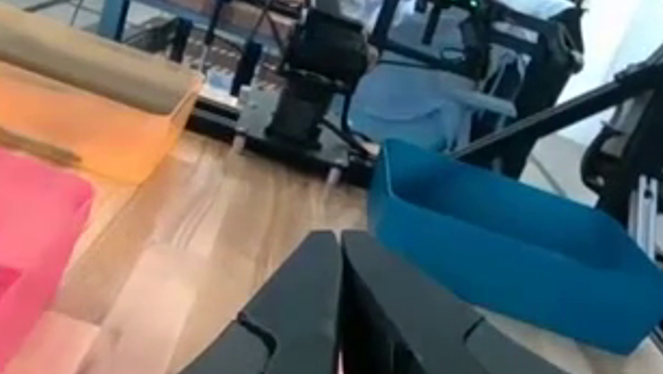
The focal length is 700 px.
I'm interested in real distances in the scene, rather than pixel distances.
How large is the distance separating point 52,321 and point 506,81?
1.926 metres

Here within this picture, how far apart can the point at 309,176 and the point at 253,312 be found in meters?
0.676

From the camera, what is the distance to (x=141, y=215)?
54.1 cm

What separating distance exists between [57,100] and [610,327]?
495 mm

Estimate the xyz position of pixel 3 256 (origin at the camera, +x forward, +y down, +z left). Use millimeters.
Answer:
(418, 42, 202)

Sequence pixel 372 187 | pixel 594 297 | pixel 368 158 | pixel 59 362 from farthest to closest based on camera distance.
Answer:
pixel 368 158, pixel 372 187, pixel 594 297, pixel 59 362

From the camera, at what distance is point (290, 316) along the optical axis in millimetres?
76

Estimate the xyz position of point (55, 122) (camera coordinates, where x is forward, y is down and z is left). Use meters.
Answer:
(0.565, -0.054, 0.230)

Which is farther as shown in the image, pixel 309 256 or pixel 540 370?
pixel 309 256

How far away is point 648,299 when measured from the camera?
23.18 inches

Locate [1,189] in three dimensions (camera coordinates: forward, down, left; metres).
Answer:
(0.408, 0.001, 0.199)

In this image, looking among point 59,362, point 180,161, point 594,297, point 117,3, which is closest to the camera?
point 59,362

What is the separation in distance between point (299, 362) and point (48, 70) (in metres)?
0.740

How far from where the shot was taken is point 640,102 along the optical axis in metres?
0.764

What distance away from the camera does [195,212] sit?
0.580m

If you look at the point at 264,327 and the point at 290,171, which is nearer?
the point at 264,327

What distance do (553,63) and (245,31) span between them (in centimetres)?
86.1

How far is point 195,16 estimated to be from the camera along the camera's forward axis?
5.880 ft

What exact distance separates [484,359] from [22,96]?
0.566m

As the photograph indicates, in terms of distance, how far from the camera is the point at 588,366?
575 mm

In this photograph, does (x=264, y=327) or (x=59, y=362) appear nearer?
(x=264, y=327)

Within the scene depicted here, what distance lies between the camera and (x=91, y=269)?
449 millimetres

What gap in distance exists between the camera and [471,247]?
580mm
